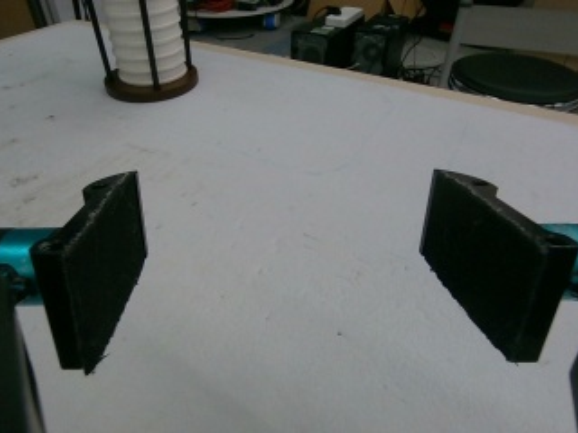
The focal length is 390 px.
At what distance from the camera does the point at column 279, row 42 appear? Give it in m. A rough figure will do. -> 2.66m.
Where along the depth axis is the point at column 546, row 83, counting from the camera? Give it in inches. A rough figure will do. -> 40in.
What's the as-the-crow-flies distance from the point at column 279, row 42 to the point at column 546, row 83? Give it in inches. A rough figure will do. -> 78in.
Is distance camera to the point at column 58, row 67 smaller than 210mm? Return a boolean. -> False
